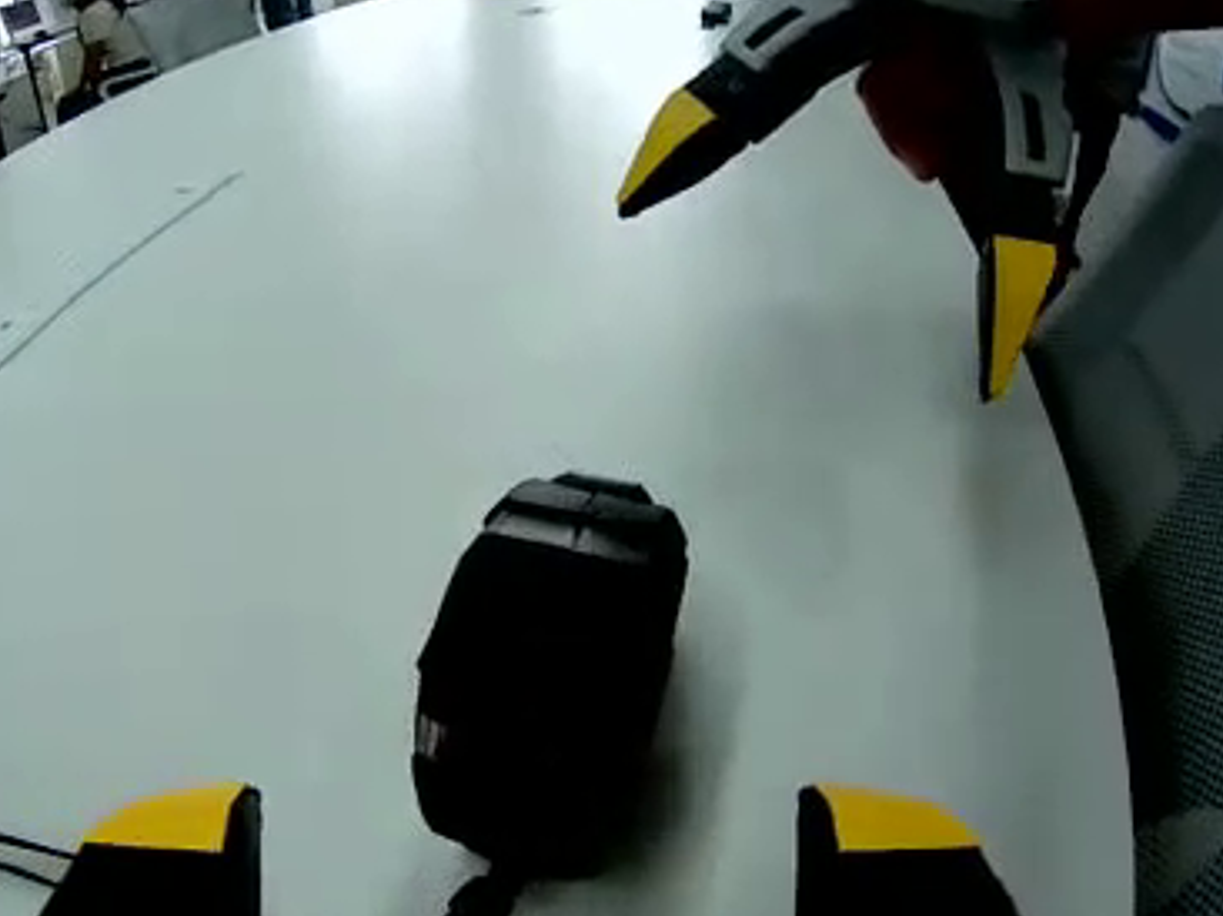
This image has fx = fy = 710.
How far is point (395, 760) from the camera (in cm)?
18.1
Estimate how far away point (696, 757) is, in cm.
18.2
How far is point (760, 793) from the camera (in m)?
0.173
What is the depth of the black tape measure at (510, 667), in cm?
12.8
